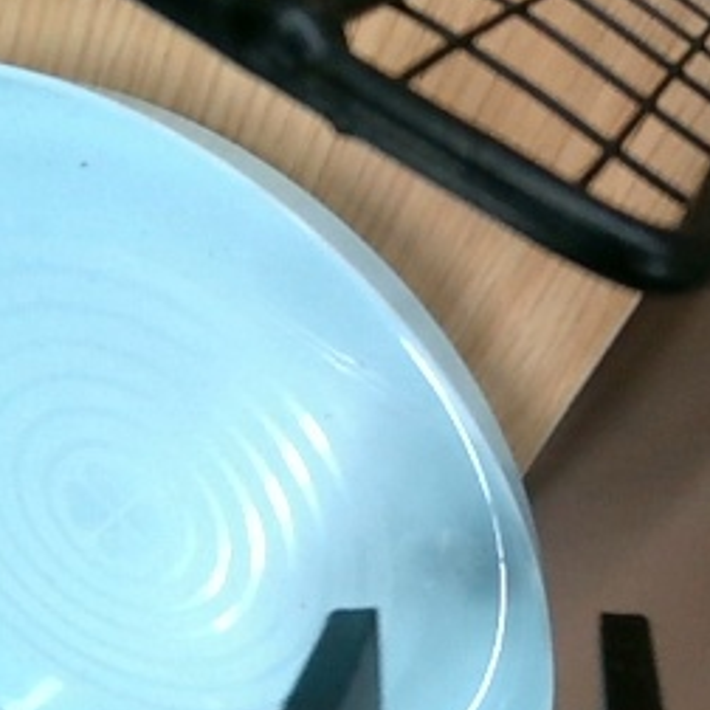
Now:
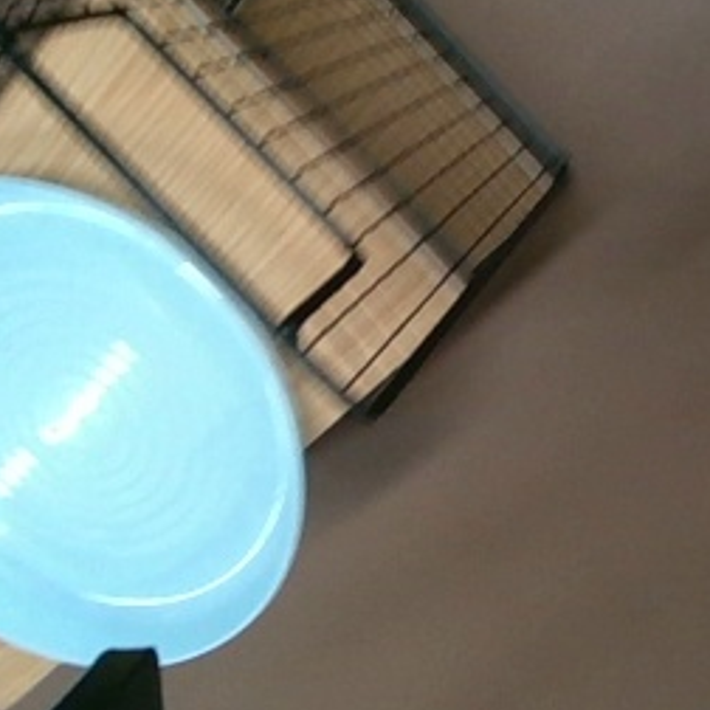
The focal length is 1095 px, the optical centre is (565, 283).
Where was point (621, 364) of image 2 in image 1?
out of view
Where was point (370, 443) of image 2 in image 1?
[632, 448]
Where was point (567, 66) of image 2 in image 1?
out of view
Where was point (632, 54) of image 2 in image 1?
out of view
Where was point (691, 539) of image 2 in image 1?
out of view
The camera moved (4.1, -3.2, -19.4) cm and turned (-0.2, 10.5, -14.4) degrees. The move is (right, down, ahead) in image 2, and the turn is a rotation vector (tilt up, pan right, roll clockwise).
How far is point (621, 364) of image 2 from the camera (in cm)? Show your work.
In image 1: out of view, so can't triangulate
Depth by eye ≈ 51.8 cm
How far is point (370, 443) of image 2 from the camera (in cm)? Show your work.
In image 1: (632, 448)
Lens distortion: small
With the camera's turn undone = (632, 448) rotated by (0.2, -10.5, 14.4) degrees = (389, 432)
Disparity in x = 389 - 370 = 19 px
Pixels from centre = 389 - 565 = -176 px
Depth = (focal length * move right - pixels from centre * move ahead) / disparity = (1095 * 4.1 - (-176) * (-19.4)) / 19 = (4489.5 - 3414.4) / 19 = 1075.1 / 19 = 56.6 cm
